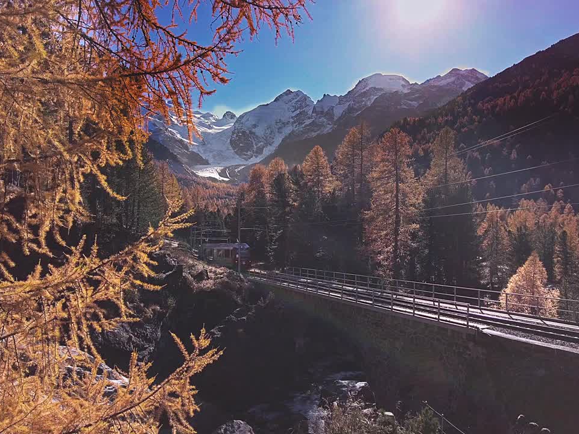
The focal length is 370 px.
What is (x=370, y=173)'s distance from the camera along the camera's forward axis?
138 ft

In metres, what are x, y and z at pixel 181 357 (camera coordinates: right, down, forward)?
(-6.69, 8.73, 23.02)

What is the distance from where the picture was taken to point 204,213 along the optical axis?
224 ft

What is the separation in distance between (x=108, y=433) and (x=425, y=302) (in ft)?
67.4

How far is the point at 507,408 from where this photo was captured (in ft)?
36.0

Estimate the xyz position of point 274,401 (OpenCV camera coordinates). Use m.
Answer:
(-0.69, 8.73, 17.49)

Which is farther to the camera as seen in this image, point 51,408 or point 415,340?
point 415,340

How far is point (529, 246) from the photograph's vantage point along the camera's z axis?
198ft

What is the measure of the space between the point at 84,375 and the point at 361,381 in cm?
1395

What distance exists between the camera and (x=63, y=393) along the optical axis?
8.64ft

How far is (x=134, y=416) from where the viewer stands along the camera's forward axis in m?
3.01

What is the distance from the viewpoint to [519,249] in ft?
194

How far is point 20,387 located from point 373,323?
1803 centimetres

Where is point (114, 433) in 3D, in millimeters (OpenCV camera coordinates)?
(-1300, 1617, 2777)

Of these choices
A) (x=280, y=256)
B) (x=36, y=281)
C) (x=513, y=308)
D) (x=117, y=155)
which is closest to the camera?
(x=36, y=281)

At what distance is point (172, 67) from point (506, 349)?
13009 mm

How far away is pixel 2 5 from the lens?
197 cm

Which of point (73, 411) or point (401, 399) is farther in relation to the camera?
point (401, 399)

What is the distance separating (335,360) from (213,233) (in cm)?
5732

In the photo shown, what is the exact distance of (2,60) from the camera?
70.9 inches

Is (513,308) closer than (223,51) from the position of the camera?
No

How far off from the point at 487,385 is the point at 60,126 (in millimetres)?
13799

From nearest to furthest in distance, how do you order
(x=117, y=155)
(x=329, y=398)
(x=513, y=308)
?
(x=117, y=155) → (x=329, y=398) → (x=513, y=308)
